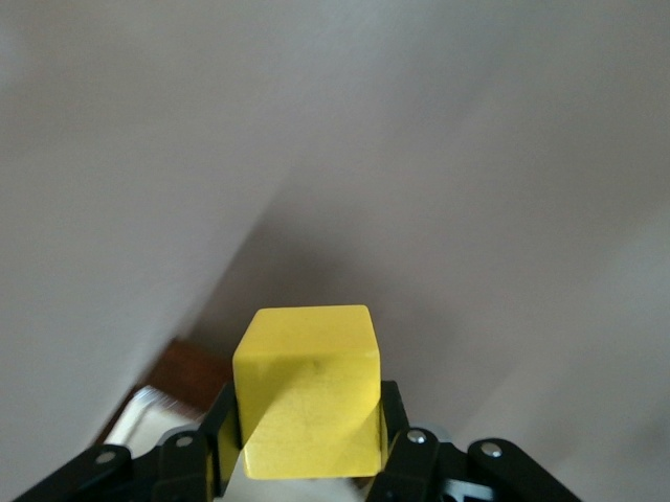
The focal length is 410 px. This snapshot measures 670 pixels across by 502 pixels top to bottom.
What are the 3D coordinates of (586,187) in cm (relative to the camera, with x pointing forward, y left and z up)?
(43.1, -26.7, 7.0)

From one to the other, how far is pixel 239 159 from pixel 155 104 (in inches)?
3.56

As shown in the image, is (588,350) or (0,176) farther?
(588,350)

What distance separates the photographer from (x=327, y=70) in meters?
0.38

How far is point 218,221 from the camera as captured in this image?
41.2 centimetres

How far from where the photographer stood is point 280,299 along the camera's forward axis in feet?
1.45

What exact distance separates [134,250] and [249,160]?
0.15 m

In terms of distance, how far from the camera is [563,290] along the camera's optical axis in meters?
0.46

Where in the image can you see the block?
(306, 402)

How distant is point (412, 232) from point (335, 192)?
9.3cm

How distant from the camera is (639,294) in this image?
1.552ft

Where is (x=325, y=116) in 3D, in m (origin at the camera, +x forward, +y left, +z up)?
(0.391, 0.012, 0.132)

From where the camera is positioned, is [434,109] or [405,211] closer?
[434,109]

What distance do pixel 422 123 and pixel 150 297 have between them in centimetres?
33.4

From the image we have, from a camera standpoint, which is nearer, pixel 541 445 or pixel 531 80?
pixel 531 80

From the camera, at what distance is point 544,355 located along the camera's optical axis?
0.49 m

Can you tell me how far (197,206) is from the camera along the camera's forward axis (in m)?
0.41

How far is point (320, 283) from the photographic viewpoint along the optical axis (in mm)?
439
